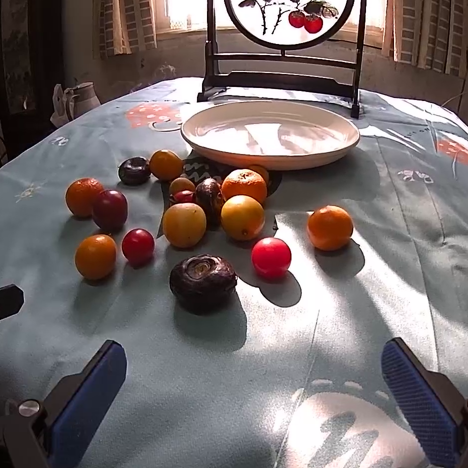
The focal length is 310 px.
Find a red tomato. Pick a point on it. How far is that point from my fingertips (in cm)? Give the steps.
Where the fingertips would meet: pixel (258, 339), depth ≈ 12.9 cm
Red tomato: pixel (272, 256), depth ≈ 22.5 cm
Ahead = object depth - fingertip depth = 22.5 - 12.9 = 9.6 cm
Right of the fingertips ≈ 1.1 cm
Down from the fingertips ≈ -3.5 cm
Straight-line distance = sqrt(ahead^2 + right^2 + down^2) = sqrt(9.6^2 + 1.1^2 + (-3.5)^2) = 10.3 cm
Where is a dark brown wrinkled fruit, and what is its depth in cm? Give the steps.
Location: (202, 283)
Edge pixels: (175, 296), (232, 268)
Size in pixels = sqrt((232 - 175)^2 + (296 - 268)^2) = 64 px
Real size ≈ 4.4 cm
Distance from the camera = focal length * real size / size in pixels = 310 * 4.4 / 64 = 21.3 cm
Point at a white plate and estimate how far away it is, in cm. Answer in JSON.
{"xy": [274, 134], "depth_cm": 45.3}
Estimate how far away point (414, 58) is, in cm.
81.3
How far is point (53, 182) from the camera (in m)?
0.369
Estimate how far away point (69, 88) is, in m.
0.992
